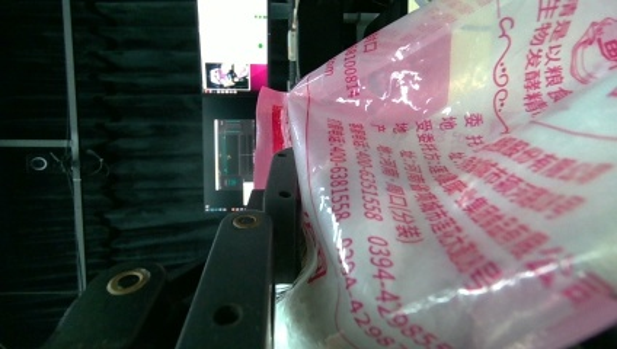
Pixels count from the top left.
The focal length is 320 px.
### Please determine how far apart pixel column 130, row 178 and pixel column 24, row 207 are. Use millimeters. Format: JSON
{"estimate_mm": 763}

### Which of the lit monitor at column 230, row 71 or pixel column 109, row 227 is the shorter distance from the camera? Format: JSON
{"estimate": "lit monitor at column 230, row 71"}

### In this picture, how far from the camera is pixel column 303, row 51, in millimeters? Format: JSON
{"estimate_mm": 1238}

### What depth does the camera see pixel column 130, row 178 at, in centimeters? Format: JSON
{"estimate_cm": 217.8}

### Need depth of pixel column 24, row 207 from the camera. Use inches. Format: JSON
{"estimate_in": 85.5}

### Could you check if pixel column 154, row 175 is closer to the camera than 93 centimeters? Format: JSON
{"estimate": false}

